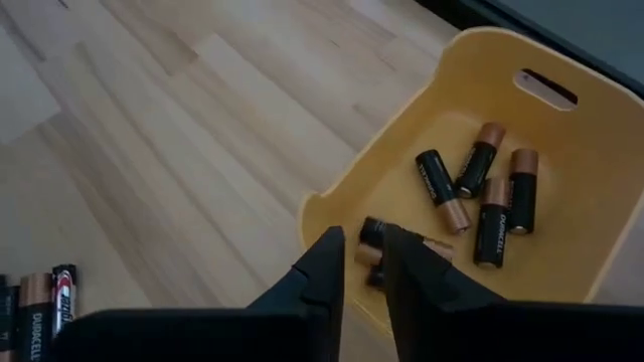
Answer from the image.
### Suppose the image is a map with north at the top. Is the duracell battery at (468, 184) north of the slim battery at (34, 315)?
Yes

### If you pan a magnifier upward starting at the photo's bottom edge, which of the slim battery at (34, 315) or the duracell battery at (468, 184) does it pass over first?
The slim battery

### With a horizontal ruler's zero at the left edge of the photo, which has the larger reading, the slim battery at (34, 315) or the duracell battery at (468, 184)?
The duracell battery

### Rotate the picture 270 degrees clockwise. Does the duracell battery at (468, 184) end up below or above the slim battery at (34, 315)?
Above

